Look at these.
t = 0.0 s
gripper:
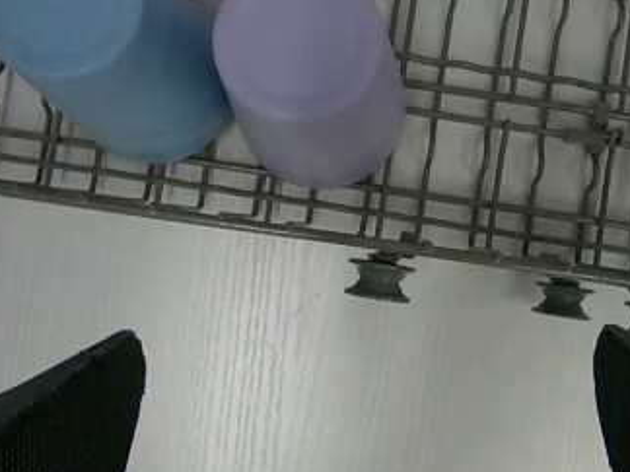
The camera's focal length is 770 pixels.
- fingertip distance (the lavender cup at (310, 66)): 144mm
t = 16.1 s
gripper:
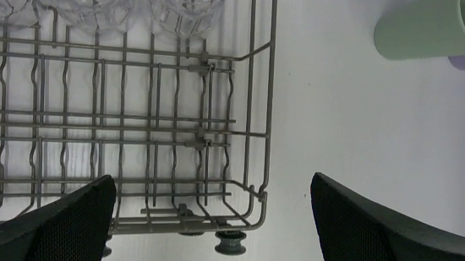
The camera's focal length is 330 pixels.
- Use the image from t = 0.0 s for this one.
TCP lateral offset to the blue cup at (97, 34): Left 93mm
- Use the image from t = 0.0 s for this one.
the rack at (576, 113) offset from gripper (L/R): Right 111mm
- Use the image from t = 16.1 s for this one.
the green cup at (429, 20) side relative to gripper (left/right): Right
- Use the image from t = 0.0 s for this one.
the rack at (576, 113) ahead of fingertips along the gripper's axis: 232mm
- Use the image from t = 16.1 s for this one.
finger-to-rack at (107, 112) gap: 236mm
